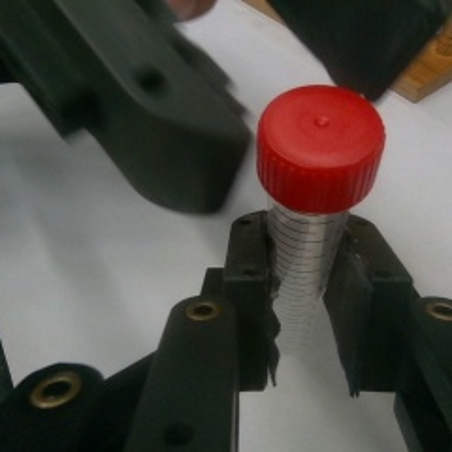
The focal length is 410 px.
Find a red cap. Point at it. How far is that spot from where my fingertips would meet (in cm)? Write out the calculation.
Where the fingertips would meet: pixel (291, 249), depth ~ 11.2 cm
Red cap: pixel (319, 129), depth ~ 5.9 cm
Forward = object depth - fingertip depth = 5.9 - 11.2 = -5.3 cm
Right of the fingertips ~ 0.0 cm
Down from the fingertips ~ -2.0 cm
Total distance = sqrt(forward**2 + right**2 + down**2) = sqrt((-5.3)**2 + 0.0**2 + (-2.0)**2) = 5.7 cm
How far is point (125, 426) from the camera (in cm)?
6.1
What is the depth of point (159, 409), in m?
0.049
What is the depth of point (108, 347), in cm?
20.6
